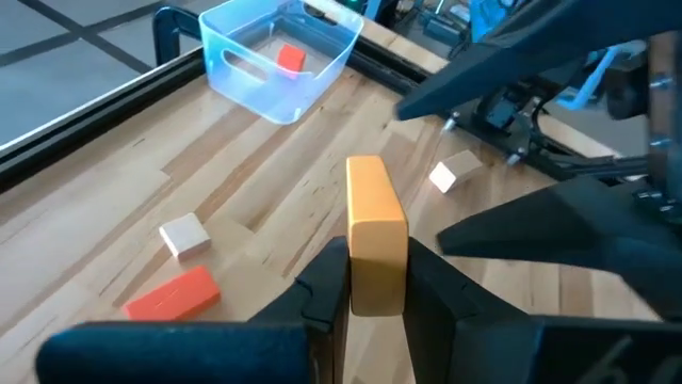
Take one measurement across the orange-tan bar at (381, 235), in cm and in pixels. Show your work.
True span ≈ 1.6 cm
Edges: (346, 235), (408, 235)
Span in the image = 408 - 346 = 62 px
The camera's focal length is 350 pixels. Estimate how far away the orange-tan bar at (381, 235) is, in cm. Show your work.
Distance = focal length * true span / span in the image = 350 * 1.6 / 62 = 9.0 cm
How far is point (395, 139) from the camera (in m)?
0.468
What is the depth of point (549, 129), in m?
0.553
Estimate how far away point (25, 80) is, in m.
1.411
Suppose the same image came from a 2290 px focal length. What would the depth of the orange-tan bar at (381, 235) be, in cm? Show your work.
Distance = focal length * true span / span in the image = 2290 * 1.6 / 62 = 59.1 cm
